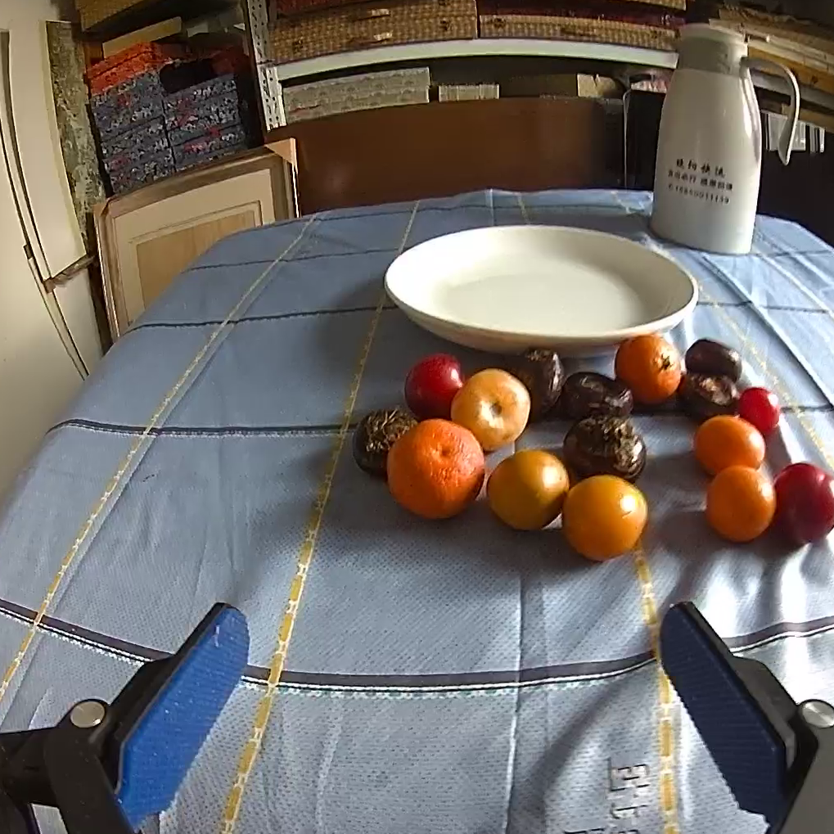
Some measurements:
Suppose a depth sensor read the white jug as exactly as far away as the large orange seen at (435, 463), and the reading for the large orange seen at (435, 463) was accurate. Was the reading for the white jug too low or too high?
too low
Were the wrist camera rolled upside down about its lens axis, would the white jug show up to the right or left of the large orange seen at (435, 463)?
left
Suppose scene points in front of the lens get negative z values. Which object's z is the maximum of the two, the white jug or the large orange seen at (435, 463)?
the large orange
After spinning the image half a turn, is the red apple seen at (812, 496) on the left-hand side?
yes
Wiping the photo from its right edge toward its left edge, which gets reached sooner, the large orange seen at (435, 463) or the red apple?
the red apple
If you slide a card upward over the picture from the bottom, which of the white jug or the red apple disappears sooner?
the red apple
